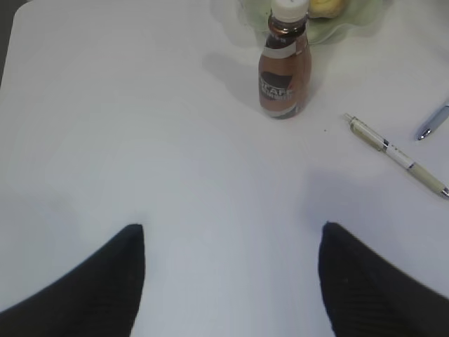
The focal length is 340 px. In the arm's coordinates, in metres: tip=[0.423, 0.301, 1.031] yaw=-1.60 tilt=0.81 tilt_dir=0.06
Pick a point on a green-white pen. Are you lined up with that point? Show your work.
Green-white pen: at (359, 128)
Spot straight below the gripper: (249, 295)
Gap right in the image ≈ 0.134 m
Gap up in the image ≈ 0.185 m
Image right, in the arm's axes = (cos(yaw), sin(yaw)) = (cos(-1.60), sin(-1.60)) = (-0.029, -1.000)
Image up, in the arm's axes = (-sin(yaw), cos(yaw)) = (1.000, -0.029)
Move = gap right · image right + gap up · image up = 0.134 · (-0.029, -1.000) + 0.185 · (1.000, -0.029) = (0.181, -0.139) m
Goal = tip + move = (0.423, 0.301) + (0.181, -0.139) = (0.604, 0.162) m
Length of the move = √(0.181² + (-0.139)²) = 0.228 m
Lined up (within 0.02 m)? 0.228 ≥ 0.02, so no
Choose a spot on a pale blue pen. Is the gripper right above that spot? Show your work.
Pale blue pen: at (437, 121)
Spot straight below the gripper: (249, 295)
Gap right in the image ≈ 0.222 m
Gap up in the image ≈ 0.190 m
Image right, in the arm's axes = (cos(yaw), sin(yaw)) = (cos(-1.60), sin(-1.60)) = (-0.029, -1.000)
Image up, in the arm's axes = (-sin(yaw), cos(yaw)) = (1.000, -0.029)
Move = gap right · image right + gap up · image up = 0.222 · (-0.029, -1.000) + 0.190 · (1.000, -0.029) = (0.184, -0.228) m
Goal = tip + move = (0.423, 0.301) + (0.184, -0.228) = (0.607, 0.073) m
Length of the move = √(0.184² + (-0.228)²) = 0.293 m
Lined up (within 0.02 m)? 0.293 ≥ 0.02, so no
